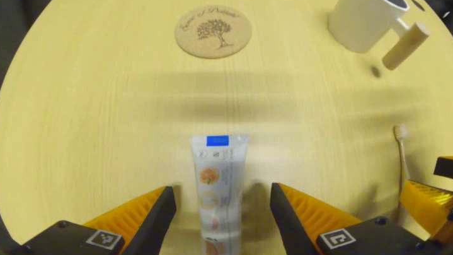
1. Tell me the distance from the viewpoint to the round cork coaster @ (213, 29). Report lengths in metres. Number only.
0.255
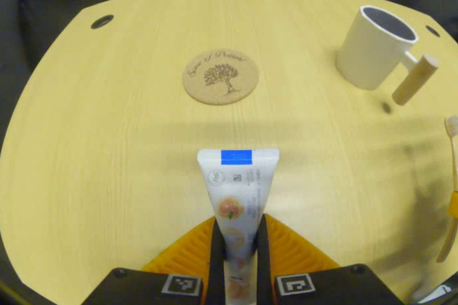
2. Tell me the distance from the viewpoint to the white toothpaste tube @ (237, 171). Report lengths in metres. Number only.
0.107
